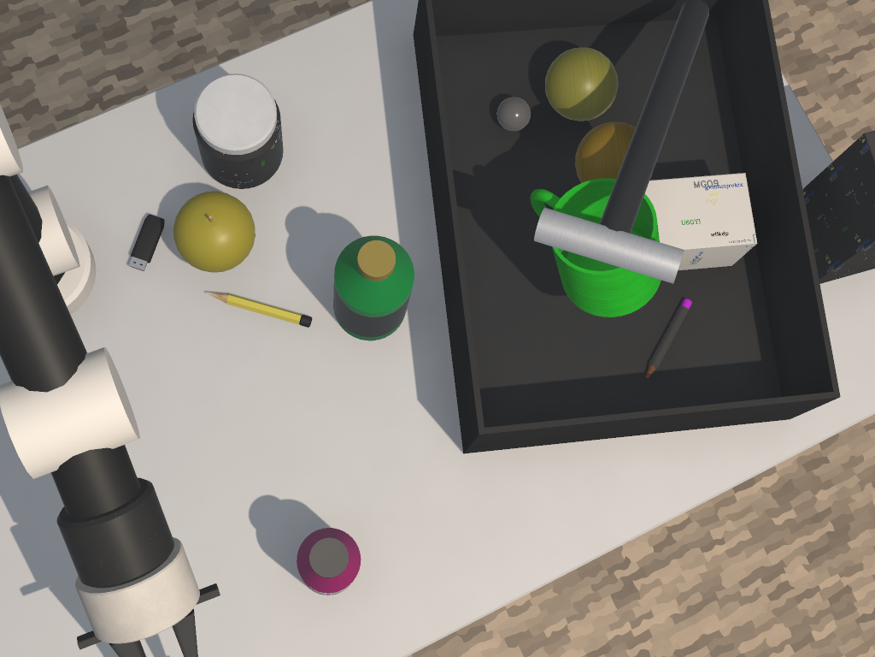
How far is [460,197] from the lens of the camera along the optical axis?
120.6 centimetres

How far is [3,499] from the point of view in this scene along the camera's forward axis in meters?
1.115

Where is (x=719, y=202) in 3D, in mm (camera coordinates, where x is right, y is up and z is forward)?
(247, 110, 1146)

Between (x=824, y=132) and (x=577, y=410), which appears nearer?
(x=577, y=410)

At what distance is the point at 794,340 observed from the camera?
1147 mm

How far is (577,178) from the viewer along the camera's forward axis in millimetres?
1220

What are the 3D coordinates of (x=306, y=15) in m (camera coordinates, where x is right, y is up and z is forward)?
(-0.208, 0.494, 2.073)

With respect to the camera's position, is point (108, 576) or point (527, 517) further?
point (527, 517)

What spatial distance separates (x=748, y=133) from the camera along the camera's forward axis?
1.212 meters

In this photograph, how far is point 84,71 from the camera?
2.022 m

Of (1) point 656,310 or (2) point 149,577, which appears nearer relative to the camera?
(2) point 149,577

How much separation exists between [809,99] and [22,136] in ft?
4.068

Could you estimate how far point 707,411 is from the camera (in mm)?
1066

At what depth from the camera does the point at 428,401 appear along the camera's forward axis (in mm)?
1165

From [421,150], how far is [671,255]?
326 mm

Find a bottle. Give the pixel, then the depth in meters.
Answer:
(372, 287), 1.049 meters

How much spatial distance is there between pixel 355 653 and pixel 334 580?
4.81 inches

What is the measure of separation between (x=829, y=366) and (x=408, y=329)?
1.192 ft
